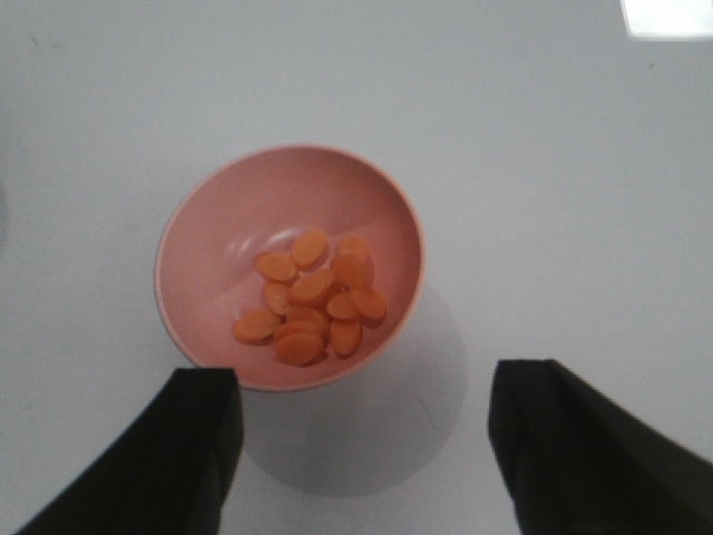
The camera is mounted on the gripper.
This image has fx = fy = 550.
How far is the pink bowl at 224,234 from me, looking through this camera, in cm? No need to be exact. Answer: 32 cm
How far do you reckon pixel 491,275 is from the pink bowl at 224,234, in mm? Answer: 157 mm
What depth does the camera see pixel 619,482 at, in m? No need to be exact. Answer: 0.08 m
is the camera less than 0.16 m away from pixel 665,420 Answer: no
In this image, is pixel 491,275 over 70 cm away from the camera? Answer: no
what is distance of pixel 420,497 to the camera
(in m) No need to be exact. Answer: 0.28 m
